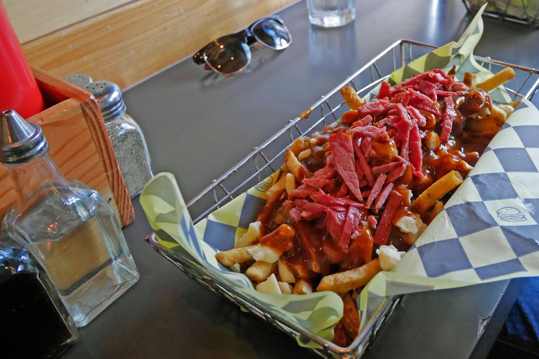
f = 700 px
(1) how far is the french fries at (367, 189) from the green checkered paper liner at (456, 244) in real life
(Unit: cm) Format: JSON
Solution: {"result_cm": 7.2}
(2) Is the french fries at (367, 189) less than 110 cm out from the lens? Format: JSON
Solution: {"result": true}
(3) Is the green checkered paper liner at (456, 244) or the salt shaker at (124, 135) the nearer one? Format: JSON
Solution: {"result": "green checkered paper liner"}
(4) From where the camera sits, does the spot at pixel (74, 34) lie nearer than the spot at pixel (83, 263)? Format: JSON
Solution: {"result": false}
